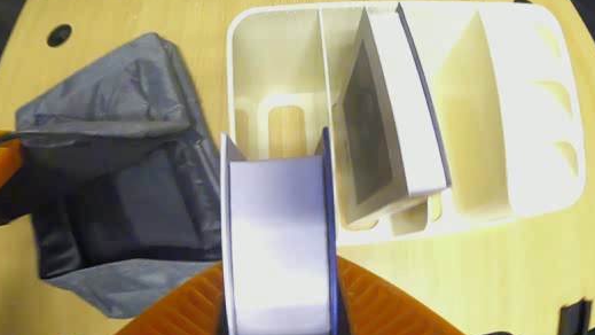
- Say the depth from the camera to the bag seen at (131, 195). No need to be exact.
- 42 cm
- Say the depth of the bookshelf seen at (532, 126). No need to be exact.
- 31 cm
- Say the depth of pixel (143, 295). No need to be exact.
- 38 cm
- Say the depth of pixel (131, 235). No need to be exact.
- 41 cm
